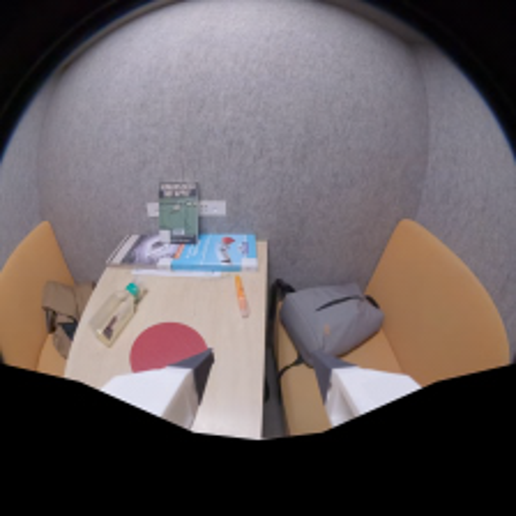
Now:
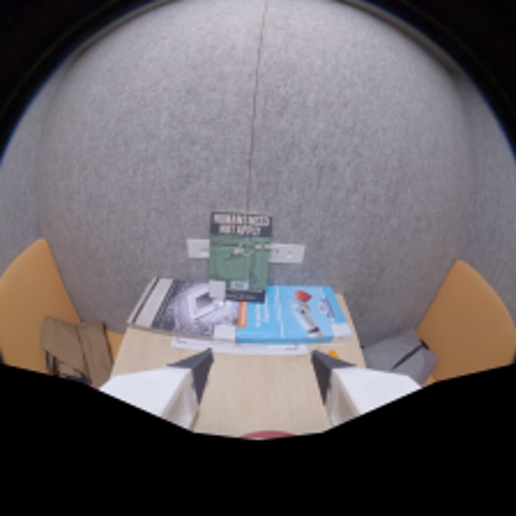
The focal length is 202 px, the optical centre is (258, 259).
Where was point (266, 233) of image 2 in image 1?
[193, 194]
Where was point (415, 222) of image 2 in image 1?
[332, 178]
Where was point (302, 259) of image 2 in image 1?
[226, 212]
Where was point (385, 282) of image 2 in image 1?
[310, 232]
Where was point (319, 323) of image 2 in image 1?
[232, 257]
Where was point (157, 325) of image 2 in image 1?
[124, 262]
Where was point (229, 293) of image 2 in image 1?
[172, 239]
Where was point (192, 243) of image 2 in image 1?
[149, 206]
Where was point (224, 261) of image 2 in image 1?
[168, 215]
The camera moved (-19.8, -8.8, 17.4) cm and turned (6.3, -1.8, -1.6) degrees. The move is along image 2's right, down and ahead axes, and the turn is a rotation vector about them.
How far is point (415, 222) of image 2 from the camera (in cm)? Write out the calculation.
Match in image 1: (332, 178)
Lens distortion: too large to triangulate
Depth ≈ 46.3 cm
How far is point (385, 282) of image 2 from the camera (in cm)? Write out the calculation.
Match in image 1: (310, 232)
Lens distortion: too large to triangulate
Depth ≈ 56.2 cm
